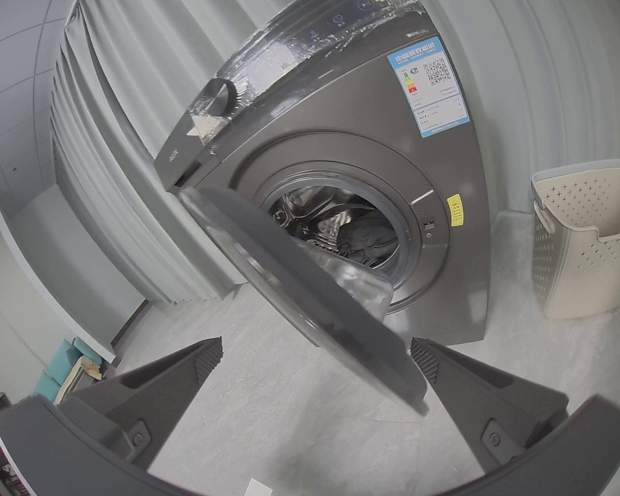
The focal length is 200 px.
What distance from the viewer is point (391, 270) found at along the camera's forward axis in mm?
413

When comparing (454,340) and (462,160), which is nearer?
(462,160)

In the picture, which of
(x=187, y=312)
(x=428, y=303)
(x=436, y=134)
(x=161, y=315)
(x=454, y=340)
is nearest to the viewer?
(x=436, y=134)

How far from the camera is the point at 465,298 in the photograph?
0.36m

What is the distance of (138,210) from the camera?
3.753ft

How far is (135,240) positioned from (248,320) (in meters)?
1.30

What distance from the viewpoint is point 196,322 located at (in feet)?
5.03

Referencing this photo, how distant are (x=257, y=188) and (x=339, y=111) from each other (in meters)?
0.20

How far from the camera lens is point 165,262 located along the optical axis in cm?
149.4

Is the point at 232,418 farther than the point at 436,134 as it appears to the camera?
Yes

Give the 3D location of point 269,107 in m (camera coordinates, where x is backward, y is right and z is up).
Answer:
(-0.241, -0.056, 0.194)

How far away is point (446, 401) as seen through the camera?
0.07 m

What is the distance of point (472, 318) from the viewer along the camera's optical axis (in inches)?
15.31

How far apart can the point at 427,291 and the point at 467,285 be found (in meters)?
0.08

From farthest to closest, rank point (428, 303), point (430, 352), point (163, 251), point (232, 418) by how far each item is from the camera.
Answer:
point (163, 251) → point (232, 418) → point (428, 303) → point (430, 352)

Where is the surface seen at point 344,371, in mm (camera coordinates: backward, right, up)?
(-640, 119, -432)

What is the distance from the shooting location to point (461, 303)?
14.56 inches

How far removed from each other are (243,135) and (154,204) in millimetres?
1255

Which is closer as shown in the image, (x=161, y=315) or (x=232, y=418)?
(x=232, y=418)

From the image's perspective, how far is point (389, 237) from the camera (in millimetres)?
462

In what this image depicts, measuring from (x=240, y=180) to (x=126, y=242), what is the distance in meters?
2.06

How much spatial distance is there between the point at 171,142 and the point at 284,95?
0.880 feet

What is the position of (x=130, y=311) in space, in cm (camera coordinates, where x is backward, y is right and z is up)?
(-243.4, -275.4, -100.7)
